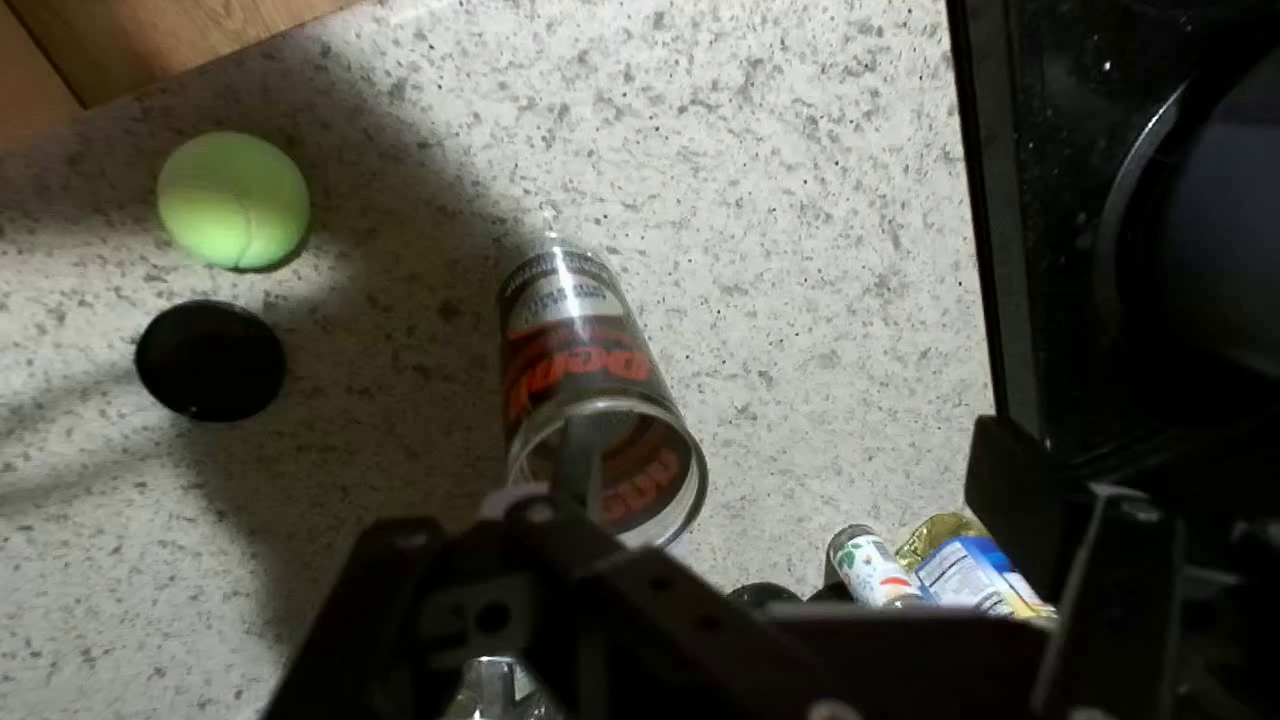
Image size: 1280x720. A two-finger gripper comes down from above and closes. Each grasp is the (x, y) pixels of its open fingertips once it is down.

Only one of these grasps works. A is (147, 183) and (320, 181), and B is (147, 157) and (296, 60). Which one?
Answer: A

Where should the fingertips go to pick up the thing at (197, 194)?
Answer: [[159, 131], [314, 258]]

